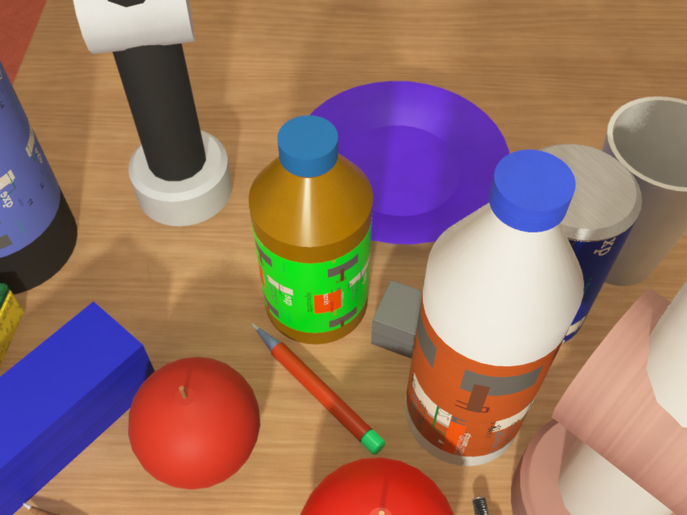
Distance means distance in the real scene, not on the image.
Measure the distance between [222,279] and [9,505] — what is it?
18.3cm

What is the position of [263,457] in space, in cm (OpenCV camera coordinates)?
(-4.6, 11.5, 43.8)

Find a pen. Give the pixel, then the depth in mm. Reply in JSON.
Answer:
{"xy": [323, 393], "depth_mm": 450}

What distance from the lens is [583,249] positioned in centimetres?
38.7

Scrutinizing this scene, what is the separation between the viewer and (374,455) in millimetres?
439

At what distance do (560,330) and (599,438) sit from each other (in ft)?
0.151

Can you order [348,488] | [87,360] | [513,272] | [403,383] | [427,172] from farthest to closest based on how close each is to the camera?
[427,172]
[403,383]
[87,360]
[348,488]
[513,272]

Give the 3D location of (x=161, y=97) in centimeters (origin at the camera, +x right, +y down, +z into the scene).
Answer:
(-10.8, -9.5, 45.1)

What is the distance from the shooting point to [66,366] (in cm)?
41.9

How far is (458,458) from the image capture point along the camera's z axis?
427 mm

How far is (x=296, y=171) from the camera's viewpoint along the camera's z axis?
37.5 centimetres

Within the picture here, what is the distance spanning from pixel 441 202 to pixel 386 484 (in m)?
0.241

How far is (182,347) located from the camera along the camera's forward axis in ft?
1.571

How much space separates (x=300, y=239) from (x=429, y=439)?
136mm

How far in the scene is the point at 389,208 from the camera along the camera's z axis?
0.538 m

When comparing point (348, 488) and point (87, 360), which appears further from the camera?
point (87, 360)

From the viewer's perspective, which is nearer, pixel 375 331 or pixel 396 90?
pixel 375 331

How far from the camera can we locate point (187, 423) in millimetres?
383
